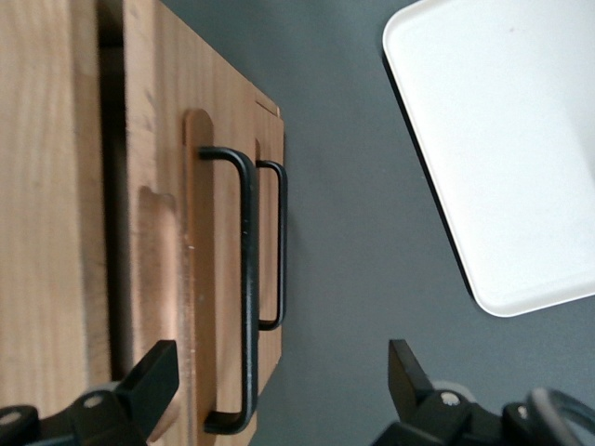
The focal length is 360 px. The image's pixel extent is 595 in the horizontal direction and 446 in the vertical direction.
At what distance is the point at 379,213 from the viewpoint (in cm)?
45.3

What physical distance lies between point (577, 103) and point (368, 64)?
0.237 metres

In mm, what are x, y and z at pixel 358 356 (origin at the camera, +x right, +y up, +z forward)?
(76, -178, 479)

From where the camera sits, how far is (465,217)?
0.432m

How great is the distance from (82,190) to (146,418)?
0.097 metres

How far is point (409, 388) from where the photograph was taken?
0.108 m

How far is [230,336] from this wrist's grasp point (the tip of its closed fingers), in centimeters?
10.4

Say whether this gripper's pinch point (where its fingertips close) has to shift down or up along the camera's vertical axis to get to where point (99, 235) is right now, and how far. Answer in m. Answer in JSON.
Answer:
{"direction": "up", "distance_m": 0.048}

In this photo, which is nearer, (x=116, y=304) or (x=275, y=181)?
(x=116, y=304)

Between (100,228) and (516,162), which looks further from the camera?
(516,162)

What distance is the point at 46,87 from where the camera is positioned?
5.79 inches

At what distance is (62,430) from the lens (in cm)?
9.3

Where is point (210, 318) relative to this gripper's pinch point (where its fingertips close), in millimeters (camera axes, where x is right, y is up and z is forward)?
(-46, -4, 62)

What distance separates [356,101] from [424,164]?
0.115 meters

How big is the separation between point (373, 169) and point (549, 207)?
0.208 metres

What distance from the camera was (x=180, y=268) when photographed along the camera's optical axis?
0.624ft

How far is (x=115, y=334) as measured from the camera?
0.178 m

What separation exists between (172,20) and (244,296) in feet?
0.487

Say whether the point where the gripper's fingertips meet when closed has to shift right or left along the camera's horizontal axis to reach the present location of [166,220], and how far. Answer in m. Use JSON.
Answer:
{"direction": "left", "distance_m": 0.060}

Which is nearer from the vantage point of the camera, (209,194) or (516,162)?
(209,194)

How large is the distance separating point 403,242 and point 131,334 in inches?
13.65

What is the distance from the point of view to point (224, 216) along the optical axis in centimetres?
23.7

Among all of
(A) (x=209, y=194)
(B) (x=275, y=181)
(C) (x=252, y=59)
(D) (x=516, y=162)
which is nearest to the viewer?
(A) (x=209, y=194)

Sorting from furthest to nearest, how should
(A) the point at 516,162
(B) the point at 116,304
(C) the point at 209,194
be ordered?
(A) the point at 516,162 → (C) the point at 209,194 → (B) the point at 116,304

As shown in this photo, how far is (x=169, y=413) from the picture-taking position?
186 millimetres

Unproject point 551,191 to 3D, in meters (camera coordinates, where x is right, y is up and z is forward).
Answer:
(0.288, 0.037, 0.410)

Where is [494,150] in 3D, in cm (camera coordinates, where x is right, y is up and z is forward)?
(22.5, 8.6, 41.7)
